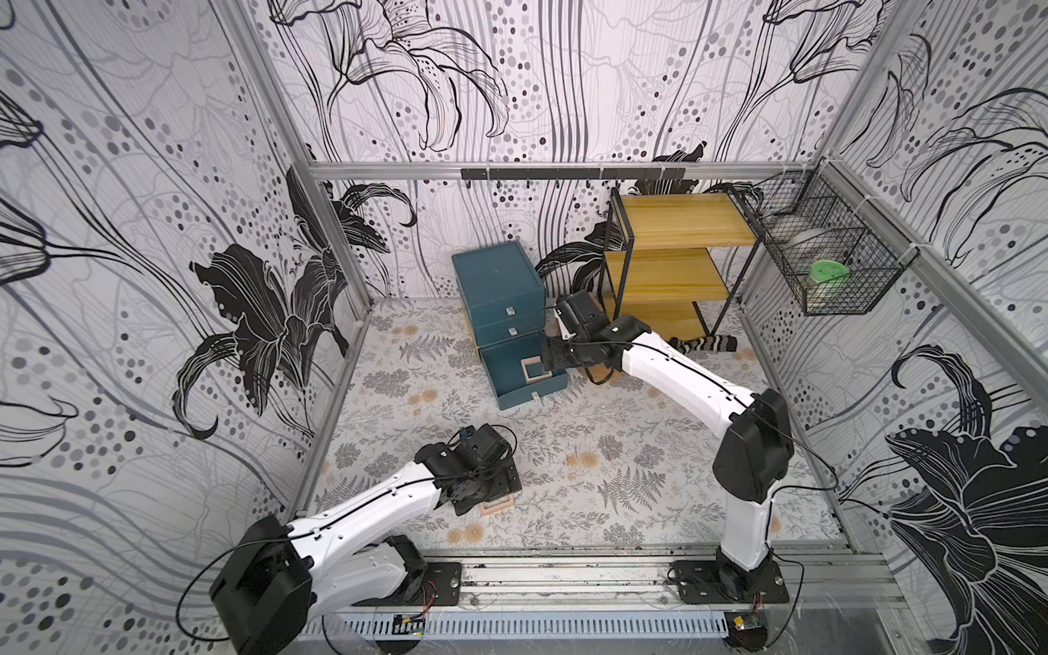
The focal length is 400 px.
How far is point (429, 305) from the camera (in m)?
1.237
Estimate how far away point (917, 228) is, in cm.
71.3
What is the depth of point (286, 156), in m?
0.883
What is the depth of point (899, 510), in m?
0.744
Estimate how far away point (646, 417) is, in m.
0.980
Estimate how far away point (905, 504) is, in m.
0.731
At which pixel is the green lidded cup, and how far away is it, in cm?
(821, 271), 80.6 cm
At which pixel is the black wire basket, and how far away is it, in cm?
(834, 244), 80.4 cm
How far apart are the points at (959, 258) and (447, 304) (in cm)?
112.5
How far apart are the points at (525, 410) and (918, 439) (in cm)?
76.2
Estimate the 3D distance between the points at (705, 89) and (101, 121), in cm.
98.7
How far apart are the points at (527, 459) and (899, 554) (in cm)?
72.7
